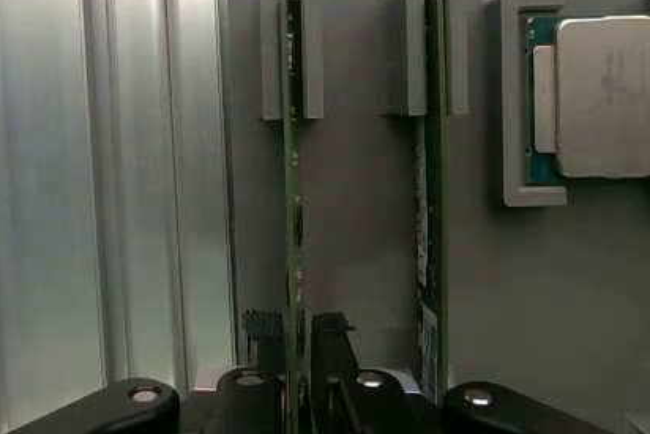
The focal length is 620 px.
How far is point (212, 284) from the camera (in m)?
0.187
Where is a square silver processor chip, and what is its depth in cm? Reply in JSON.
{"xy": [625, 68], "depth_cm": 16.4}
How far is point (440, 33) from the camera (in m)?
0.152
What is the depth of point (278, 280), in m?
0.182
